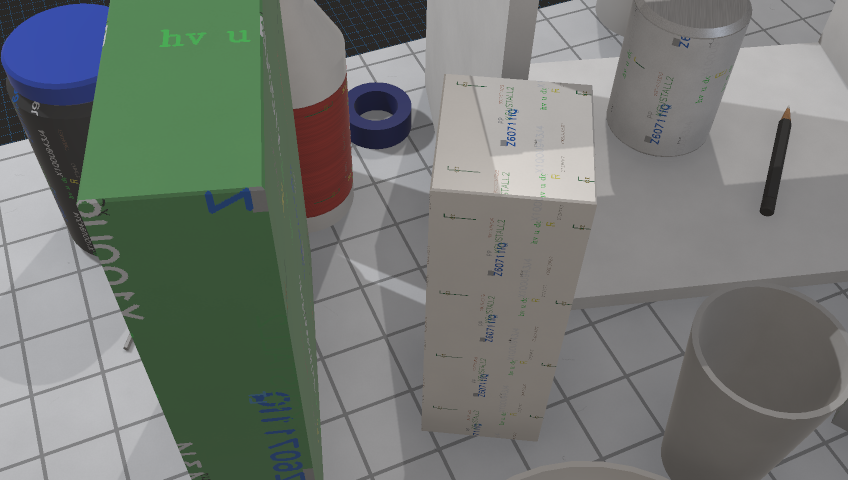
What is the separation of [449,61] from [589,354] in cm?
19.9

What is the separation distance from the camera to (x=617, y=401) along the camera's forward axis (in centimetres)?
51.8

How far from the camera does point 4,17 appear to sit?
2166mm

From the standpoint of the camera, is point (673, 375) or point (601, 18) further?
point (601, 18)

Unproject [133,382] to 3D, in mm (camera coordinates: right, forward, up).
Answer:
(-169, 520, -83)

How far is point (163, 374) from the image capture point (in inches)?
12.25

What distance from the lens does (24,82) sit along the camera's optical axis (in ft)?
1.533

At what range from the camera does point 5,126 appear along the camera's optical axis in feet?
6.314

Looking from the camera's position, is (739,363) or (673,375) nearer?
(739,363)

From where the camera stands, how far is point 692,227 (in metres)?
0.587

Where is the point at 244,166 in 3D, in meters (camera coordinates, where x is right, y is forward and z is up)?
(-0.051, 0.252, 0.021)

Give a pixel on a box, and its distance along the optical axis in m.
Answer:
(504,249), 0.373 m

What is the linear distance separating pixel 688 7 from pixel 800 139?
6.07 inches

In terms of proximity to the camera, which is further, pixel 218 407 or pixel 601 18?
pixel 601 18

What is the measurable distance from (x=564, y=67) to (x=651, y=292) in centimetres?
21.6

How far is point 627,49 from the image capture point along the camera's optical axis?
0.589m

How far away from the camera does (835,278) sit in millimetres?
572
